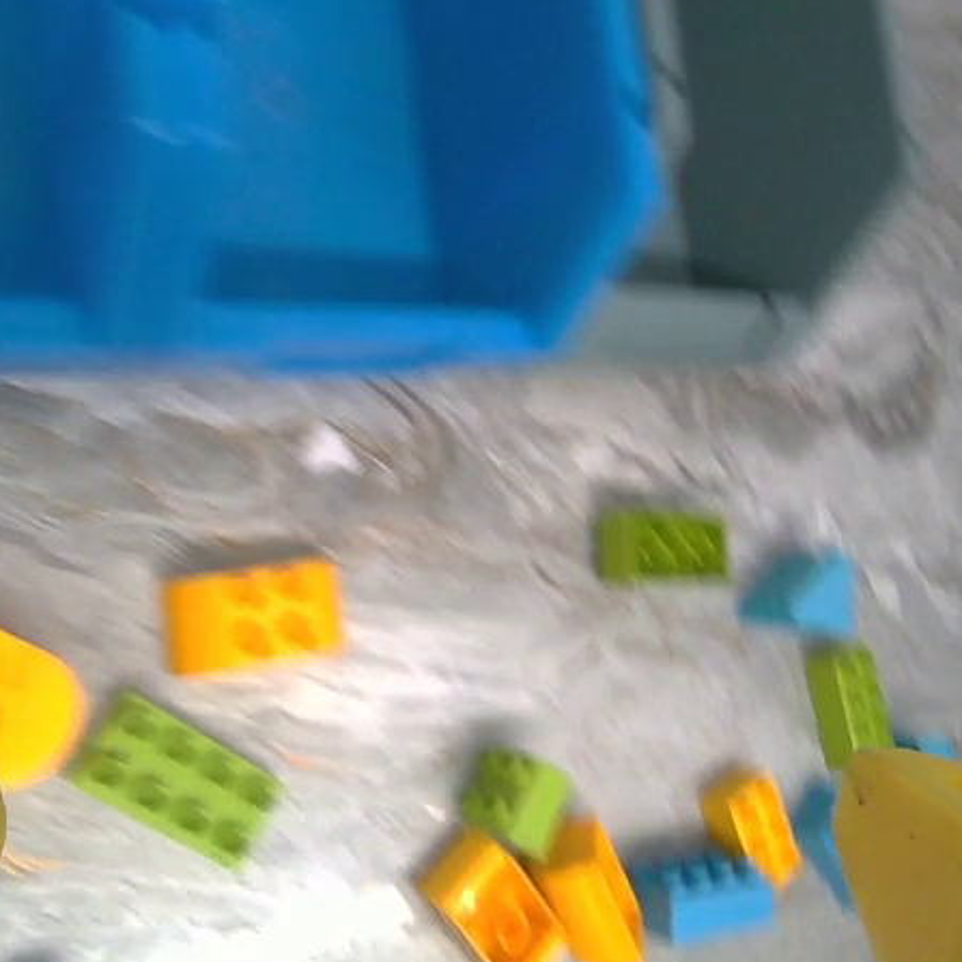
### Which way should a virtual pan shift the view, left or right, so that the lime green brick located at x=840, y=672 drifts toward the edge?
left

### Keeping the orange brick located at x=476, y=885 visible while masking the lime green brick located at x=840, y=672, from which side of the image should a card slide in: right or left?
right

